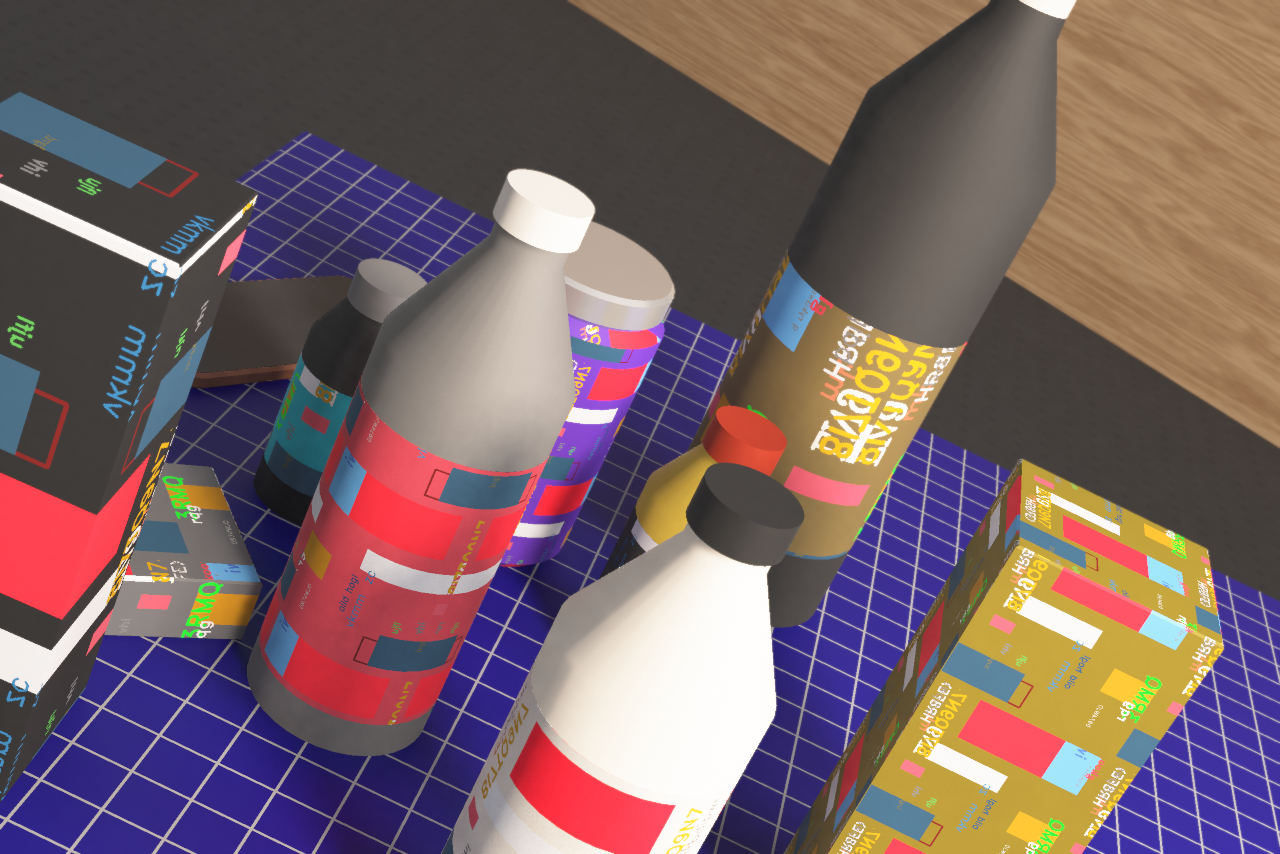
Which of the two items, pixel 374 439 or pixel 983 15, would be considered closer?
pixel 374 439

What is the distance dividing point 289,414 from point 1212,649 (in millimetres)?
374

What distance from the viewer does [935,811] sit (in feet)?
2.03

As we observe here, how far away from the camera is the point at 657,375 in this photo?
1035 millimetres

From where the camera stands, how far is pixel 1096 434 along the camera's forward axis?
2.98 meters

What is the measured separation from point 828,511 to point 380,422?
0.904 ft

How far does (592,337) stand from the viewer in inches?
29.49

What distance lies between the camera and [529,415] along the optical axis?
1.989ft

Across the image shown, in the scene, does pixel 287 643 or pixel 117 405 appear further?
pixel 287 643

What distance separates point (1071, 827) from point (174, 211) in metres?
0.34

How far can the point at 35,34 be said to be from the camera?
261.2 cm

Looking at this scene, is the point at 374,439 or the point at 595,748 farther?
the point at 374,439

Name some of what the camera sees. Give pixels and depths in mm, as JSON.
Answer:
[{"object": "bottle", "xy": [644, 691], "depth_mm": 510}]

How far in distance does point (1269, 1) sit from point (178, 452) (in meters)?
2.77

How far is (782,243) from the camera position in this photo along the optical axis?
10.285 ft

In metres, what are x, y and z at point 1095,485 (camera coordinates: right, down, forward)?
(0.680, 0.087, 2.800)

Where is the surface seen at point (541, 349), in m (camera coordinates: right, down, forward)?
(-0.032, -0.025, 0.605)

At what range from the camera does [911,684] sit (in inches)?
24.89
